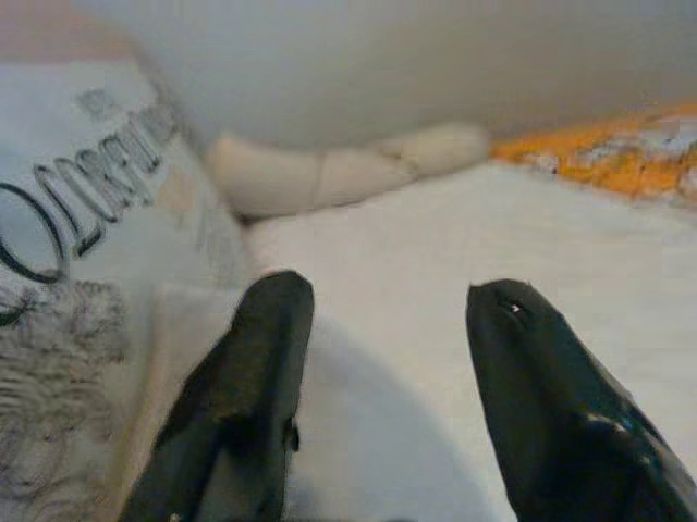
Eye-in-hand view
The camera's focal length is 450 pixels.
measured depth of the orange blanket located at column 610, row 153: 106.3 cm
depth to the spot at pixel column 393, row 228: 89.0 cm
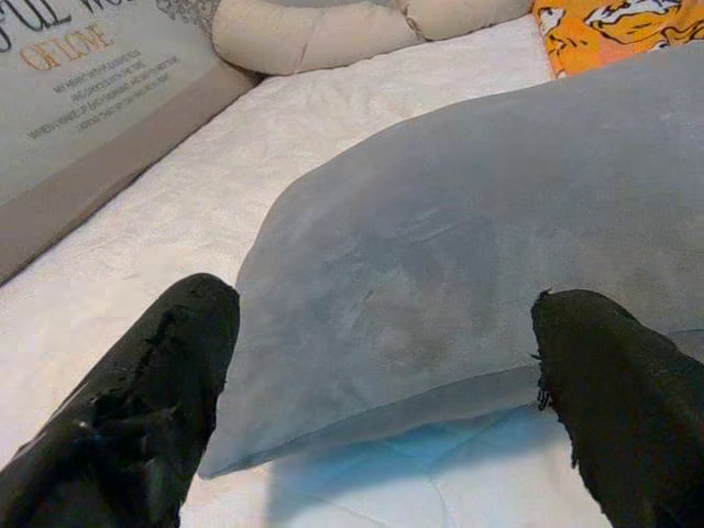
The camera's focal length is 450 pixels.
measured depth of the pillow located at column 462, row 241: 20.0 cm
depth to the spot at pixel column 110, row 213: 71.1 cm
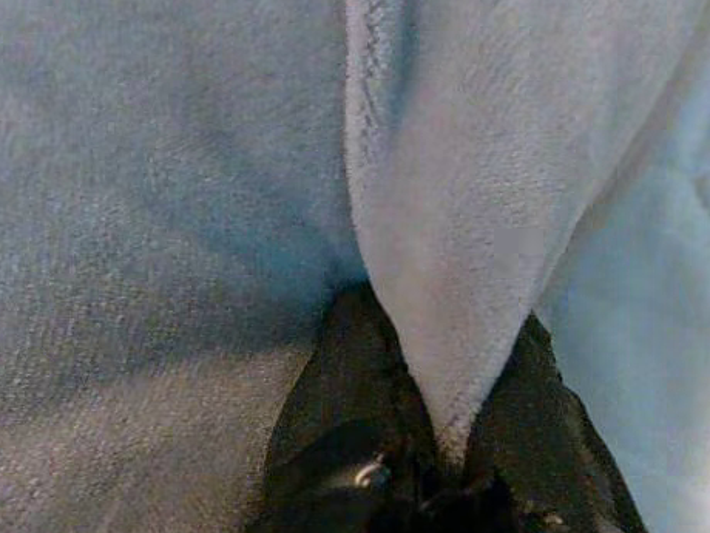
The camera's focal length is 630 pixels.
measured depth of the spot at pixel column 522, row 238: 6.7 cm
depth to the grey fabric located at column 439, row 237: 6.9 cm
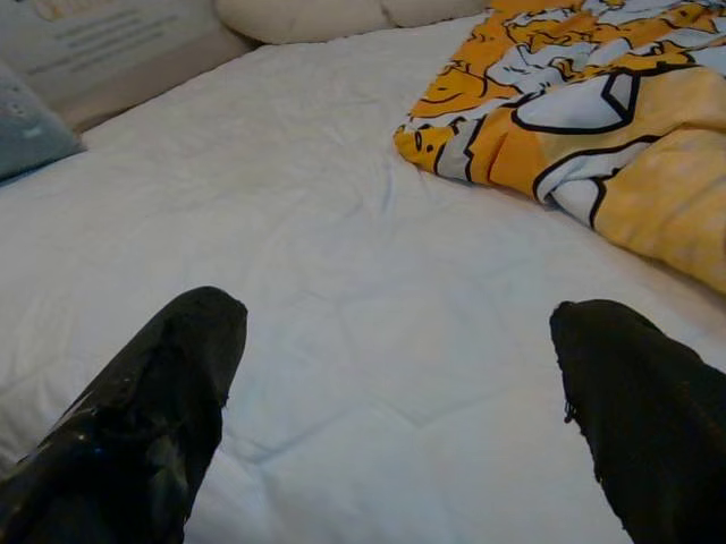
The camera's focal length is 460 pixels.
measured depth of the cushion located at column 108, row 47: 98.4 cm
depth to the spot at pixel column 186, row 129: 80.4 cm
